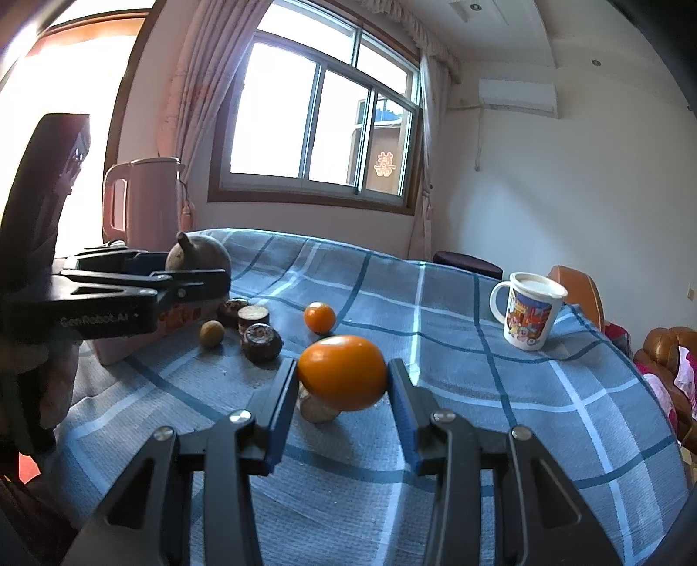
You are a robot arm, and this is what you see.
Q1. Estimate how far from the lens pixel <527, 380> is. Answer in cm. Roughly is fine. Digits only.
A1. 25

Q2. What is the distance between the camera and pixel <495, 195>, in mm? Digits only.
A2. 2045

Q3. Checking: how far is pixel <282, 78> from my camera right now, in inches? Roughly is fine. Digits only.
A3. 46

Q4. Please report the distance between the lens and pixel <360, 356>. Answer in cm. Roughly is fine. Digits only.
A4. 11

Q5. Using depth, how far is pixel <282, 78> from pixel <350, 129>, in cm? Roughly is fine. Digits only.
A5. 68

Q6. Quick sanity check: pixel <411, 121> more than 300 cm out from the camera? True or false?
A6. False.

